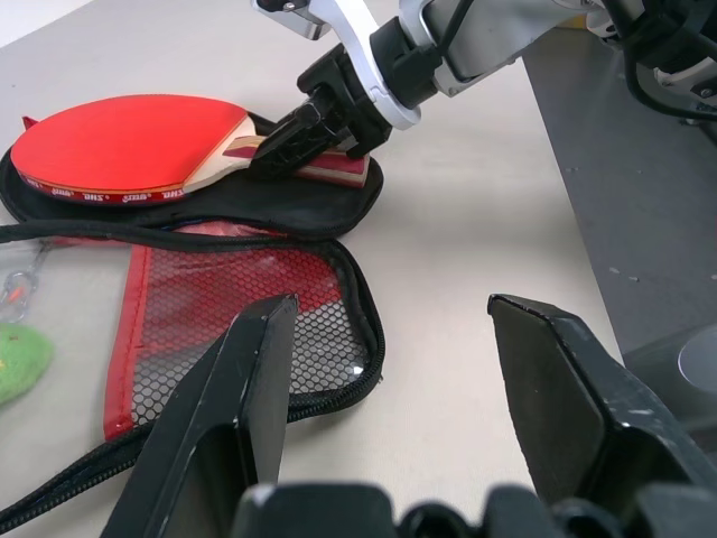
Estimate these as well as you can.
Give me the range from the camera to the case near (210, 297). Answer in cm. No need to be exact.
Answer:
about 23 cm
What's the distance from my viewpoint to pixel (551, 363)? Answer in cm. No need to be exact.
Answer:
about 7 cm
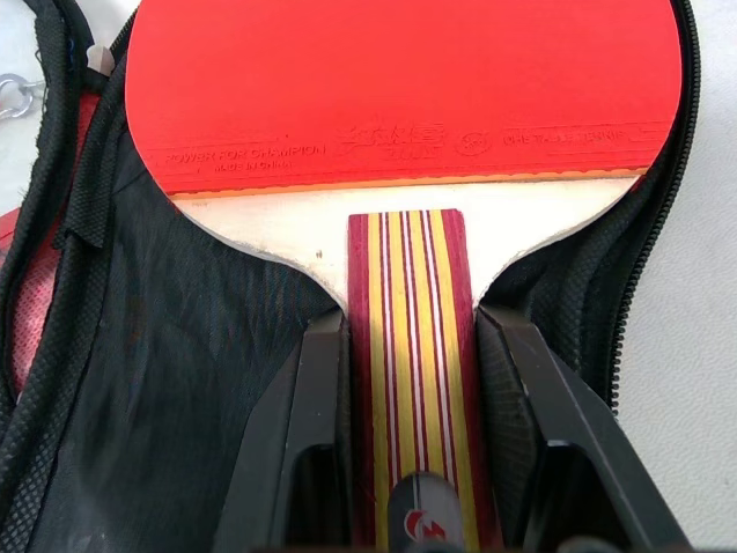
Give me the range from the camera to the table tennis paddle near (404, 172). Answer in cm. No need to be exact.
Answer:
about 11 cm
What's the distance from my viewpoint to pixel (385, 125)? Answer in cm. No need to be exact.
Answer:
about 11 cm
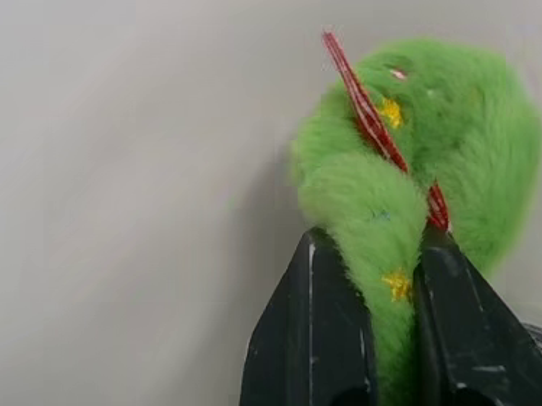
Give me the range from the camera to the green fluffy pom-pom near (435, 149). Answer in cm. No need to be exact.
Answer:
about 10 cm
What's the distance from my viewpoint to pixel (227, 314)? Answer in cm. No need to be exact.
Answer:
about 12 cm
